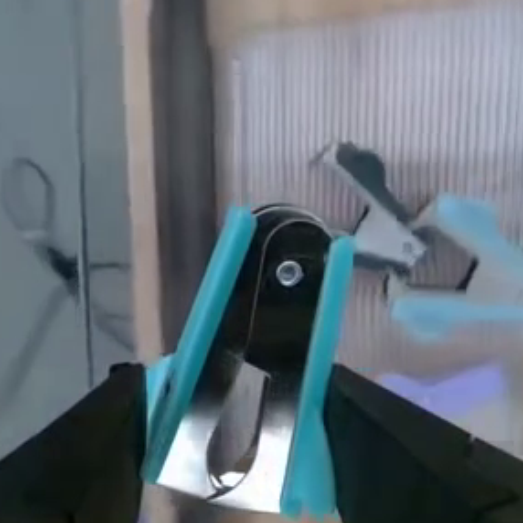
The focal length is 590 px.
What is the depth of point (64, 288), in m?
1.296
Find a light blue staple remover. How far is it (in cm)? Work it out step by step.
Position in the image: (236, 450)
Edges: (236, 507), (259, 209)
Size in the image = sqrt((259 - 236)**2 + (507 - 209)**2) = 299 px
Actual size ~ 5.3 cm
Depth = focal length * actual size / size in the image = 590 * 5.3 / 299 = 10.5 cm
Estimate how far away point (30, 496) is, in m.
0.061
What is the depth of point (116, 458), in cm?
7.7
